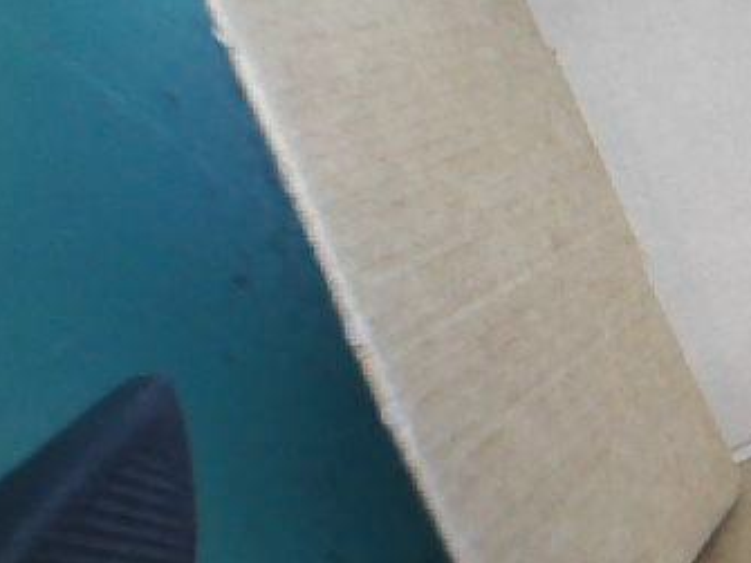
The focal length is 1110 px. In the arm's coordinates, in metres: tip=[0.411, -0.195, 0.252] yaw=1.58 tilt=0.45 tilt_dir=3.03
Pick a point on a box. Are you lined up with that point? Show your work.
Box: at (707, 34)
Where the gripper would land: (473, 330)
Gap right in the picture ≈ 0.065 m
Gap up in the picture ≈ 0.078 m
Picture right, in the arm's axes = (cos(yaw), sin(yaw)) = (cos(1.58), sin(1.58)) = (-0.009, 1.000)
Picture up, in the arm's axes = (-sin(yaw), cos(yaw)) = (-1.000, -0.009)
Move = gap right × picture right + gap up × picture up = 0.065 × (-0.009, 1.000) + 0.078 × (-1.000, -0.009) = (-0.079, 0.064) m
Target = tip + move = (0.411, -0.195) + (-0.079, 0.064) = (0.332, -0.131) m
Distance to move = √((-0.079)² + 0.064²) = 0.102 m
Lined up (within 0.02 m)? 0.102 ≥ 0.02, so no
